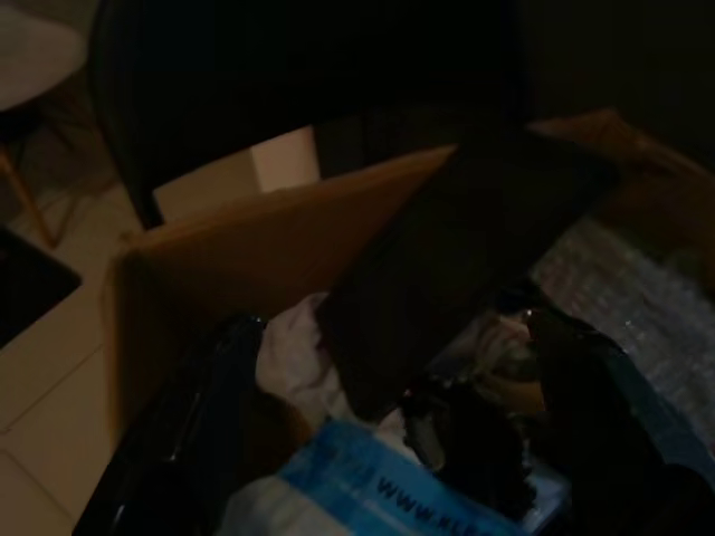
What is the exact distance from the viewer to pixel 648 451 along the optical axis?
0.224ft

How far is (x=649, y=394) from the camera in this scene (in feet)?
0.241

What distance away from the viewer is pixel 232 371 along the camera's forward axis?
0.287ft

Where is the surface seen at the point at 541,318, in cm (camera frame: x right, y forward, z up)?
(4.2, 10.7, -1.3)

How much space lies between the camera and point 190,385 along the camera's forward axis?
7.7 cm

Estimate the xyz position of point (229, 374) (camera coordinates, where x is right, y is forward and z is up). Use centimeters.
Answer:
(-2.5, 8.6, -2.1)

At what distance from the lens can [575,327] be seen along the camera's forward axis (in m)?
0.095

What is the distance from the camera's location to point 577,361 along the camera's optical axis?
8.9cm

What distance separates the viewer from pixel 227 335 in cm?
9.4

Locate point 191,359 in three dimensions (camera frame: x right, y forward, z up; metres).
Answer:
(-0.031, 0.084, -0.017)

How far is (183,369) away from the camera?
0.081 meters

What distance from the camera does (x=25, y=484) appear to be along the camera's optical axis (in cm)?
86.1
